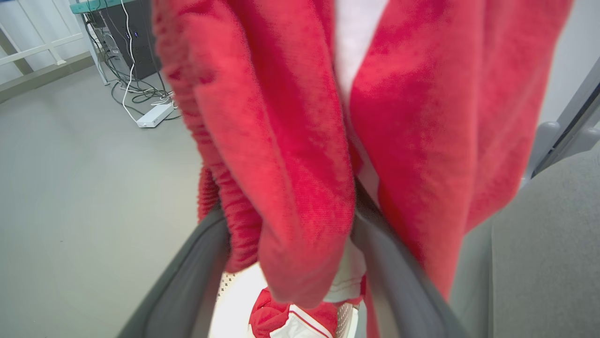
1. Camera-to-point at (173, 207) range?
28.0 in
2. how far the point at (66, 103) from the point at (323, 80)
83.6 in
3. Tell me which of the point at (543, 257) and the point at (106, 139) is more distant from the lens.
the point at (106, 139)
4. How far back from the lens is the point at (115, 128)?
43.9 in
